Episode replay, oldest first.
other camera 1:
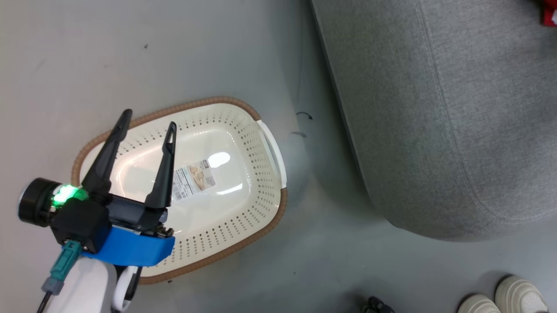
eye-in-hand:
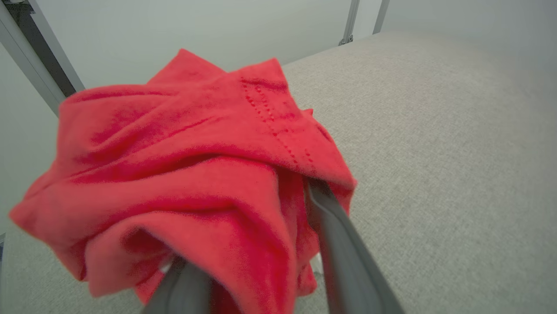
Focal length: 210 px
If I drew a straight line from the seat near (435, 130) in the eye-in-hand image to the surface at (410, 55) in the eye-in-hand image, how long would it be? In the real scene, the seat near (435, 130) in the eye-in-hand image and the surface at (410, 55) in the eye-in-hand image are separated by 27.5 cm, point to point.
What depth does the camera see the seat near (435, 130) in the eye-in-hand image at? The seat near (435, 130) in the eye-in-hand image has a depth from the camera of 27.1 cm.
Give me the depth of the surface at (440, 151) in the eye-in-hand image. The distance from the camera to the surface at (440, 151) in the eye-in-hand image comes out to 24.4 cm.
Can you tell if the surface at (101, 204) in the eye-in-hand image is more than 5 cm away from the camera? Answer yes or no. yes
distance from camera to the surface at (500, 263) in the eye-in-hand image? The range from the camera to the surface at (500, 263) in the eye-in-hand image is 16.3 cm.
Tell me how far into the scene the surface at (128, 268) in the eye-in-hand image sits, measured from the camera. The z-distance from the camera to the surface at (128, 268) in the eye-in-hand image is 7.7 cm.
